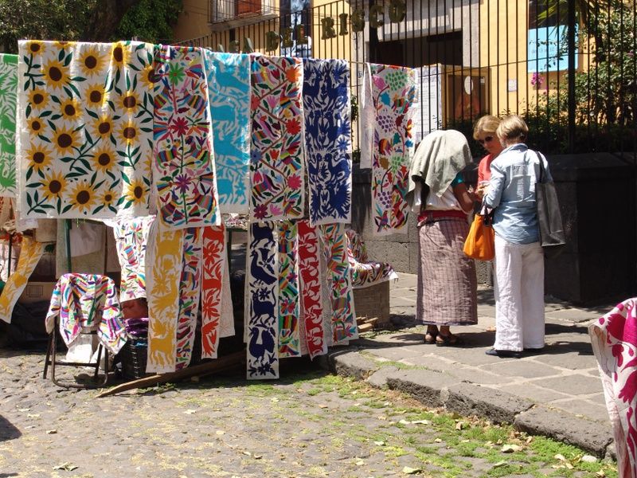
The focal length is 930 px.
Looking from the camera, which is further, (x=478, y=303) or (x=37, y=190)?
(x=478, y=303)

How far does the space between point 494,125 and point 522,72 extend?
3.52 m

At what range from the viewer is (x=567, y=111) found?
938 centimetres

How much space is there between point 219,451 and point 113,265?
3484 millimetres

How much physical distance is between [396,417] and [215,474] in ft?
4.78

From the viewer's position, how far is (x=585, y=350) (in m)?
6.82

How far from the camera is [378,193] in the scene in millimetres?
7664

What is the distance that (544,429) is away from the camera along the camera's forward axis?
5.08 meters

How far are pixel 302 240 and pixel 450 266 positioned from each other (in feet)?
3.81

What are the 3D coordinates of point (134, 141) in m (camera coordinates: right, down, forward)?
(-1.28, -0.68, 6.51)

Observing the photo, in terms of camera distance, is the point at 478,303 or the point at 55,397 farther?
the point at 478,303

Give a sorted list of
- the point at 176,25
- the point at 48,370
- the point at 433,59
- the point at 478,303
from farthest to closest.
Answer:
the point at 176,25 > the point at 433,59 > the point at 478,303 > the point at 48,370

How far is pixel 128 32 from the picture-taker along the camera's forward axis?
23984 mm

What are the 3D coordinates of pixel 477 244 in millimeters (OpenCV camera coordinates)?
(1170, 38, 6859)

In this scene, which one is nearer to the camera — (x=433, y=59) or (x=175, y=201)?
(x=175, y=201)

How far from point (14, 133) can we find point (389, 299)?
12.8ft

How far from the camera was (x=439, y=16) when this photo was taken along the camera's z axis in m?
13.9

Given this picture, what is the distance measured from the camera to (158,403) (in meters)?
6.29

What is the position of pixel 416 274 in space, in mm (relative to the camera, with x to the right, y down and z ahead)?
(1171, 425, 11180)

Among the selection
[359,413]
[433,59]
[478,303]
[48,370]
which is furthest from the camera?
[433,59]

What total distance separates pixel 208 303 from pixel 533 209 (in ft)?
8.06

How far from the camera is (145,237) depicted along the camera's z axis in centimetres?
670

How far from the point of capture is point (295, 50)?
13.8 meters
